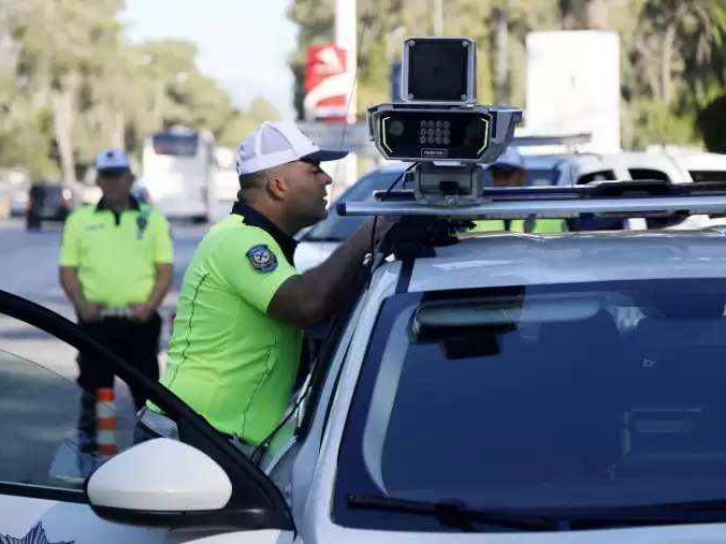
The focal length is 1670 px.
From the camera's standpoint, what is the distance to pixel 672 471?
3.21 metres

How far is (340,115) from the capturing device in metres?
17.7

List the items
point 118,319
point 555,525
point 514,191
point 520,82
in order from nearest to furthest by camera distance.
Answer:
point 555,525
point 514,191
point 118,319
point 520,82

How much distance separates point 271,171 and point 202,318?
506 millimetres

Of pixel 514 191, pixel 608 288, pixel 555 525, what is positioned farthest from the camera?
pixel 514 191

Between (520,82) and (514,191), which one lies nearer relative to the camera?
(514,191)

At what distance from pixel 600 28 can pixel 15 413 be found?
27399 millimetres

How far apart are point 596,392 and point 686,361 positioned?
235 millimetres

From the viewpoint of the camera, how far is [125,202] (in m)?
9.00

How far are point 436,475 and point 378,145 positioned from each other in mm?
855

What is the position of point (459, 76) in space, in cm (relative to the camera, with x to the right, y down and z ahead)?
(22, -44, 378)

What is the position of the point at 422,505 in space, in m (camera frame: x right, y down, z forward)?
(0.11, 0.43, 3.04)

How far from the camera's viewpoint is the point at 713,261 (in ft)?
11.8

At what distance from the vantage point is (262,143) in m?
4.69

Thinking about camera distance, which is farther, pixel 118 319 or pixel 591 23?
pixel 591 23

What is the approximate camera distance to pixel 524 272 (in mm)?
3569

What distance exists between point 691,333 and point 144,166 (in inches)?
2341

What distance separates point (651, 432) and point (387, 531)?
71cm

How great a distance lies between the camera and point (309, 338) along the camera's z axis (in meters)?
8.63

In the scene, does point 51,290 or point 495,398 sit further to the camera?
point 51,290

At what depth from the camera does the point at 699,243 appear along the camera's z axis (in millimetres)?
3843

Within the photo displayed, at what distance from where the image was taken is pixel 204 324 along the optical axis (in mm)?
4390

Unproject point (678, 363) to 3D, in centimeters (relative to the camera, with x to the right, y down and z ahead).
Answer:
(66, 19, 350)
